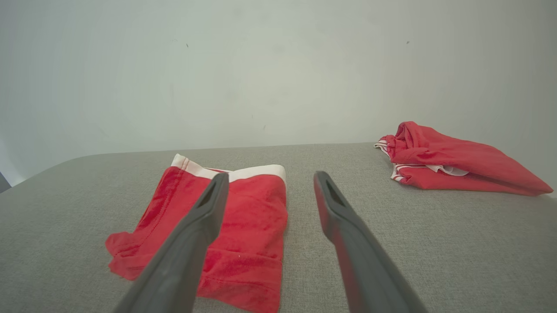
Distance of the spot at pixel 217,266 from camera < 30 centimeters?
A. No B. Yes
B.
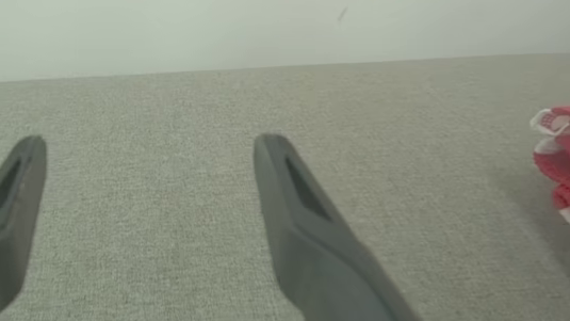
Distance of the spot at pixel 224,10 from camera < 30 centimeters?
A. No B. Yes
A.
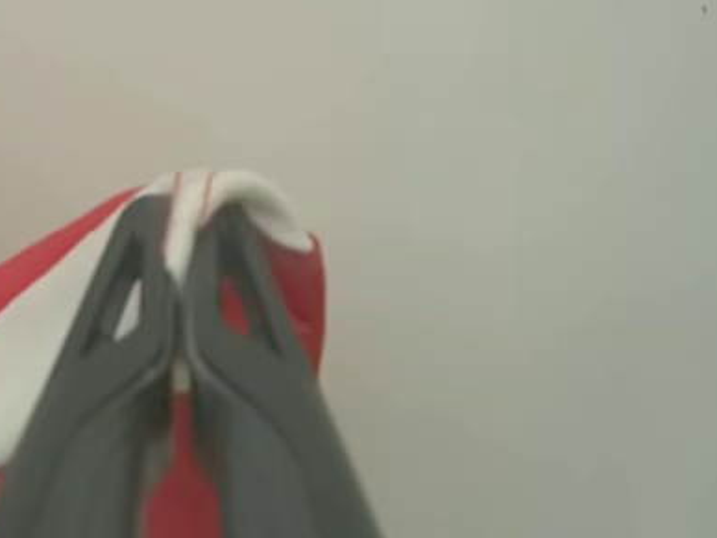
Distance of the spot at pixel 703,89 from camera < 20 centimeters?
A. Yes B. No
B.
